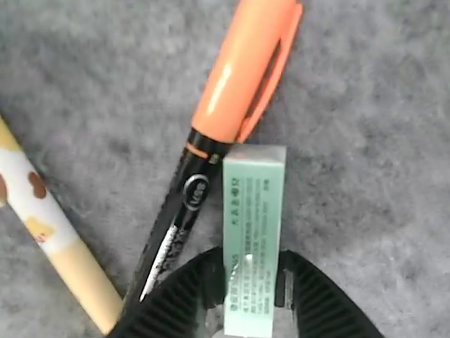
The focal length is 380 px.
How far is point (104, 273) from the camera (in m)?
0.13
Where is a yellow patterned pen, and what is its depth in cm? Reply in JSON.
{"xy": [50, 243], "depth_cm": 12.1}
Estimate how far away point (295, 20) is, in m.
0.10
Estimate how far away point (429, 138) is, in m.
0.11
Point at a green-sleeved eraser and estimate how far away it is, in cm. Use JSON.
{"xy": [252, 210], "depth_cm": 10.9}
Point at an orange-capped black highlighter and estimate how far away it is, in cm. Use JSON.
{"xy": [247, 63], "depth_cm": 9.6}
